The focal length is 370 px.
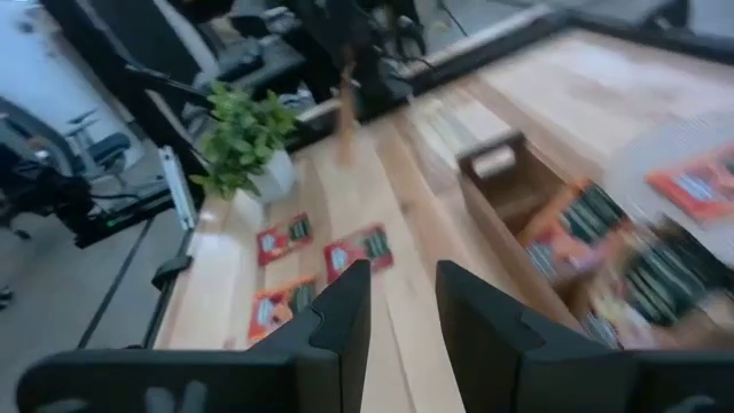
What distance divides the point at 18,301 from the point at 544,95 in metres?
3.670

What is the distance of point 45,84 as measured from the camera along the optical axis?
3.183m

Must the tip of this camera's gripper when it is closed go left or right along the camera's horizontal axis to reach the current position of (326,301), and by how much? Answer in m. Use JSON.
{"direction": "left", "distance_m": 0.019}

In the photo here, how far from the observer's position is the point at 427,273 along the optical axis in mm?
354

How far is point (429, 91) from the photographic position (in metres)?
0.665

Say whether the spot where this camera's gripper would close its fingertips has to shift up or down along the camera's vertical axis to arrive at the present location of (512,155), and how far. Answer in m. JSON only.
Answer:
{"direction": "up", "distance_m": 0.072}

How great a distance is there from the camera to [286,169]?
1.868 feet

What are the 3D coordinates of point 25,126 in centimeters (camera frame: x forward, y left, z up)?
(275.7, 255.5, 61.2)

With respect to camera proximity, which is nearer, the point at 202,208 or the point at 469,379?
the point at 469,379

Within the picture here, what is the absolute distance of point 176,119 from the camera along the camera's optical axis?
65.0cm

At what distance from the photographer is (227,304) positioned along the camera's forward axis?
0.429 metres

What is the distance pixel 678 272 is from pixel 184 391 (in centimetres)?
24.3

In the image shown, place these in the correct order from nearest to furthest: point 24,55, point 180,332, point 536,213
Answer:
point 536,213 < point 180,332 < point 24,55

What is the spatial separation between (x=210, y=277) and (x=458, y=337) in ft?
1.515

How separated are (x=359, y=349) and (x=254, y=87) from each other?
1.002m

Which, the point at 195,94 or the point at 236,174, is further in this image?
the point at 195,94

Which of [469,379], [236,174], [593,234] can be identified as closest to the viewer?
[469,379]

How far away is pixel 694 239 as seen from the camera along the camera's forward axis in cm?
20.6

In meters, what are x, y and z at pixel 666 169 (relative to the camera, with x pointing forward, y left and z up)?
(0.329, -0.266, 0.035)

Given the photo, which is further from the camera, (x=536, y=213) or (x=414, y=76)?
(x=414, y=76)

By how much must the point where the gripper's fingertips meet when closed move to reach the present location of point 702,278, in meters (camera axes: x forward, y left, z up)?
(0.081, -0.161, -0.017)

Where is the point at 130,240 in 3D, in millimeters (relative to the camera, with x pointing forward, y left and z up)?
(2796, 1799, -237)

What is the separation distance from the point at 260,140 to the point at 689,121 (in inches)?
18.70

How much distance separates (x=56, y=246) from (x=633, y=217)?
4.214 meters

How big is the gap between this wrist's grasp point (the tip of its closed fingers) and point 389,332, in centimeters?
23.0

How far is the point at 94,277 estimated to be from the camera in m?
2.557

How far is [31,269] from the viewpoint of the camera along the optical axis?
10.149 feet
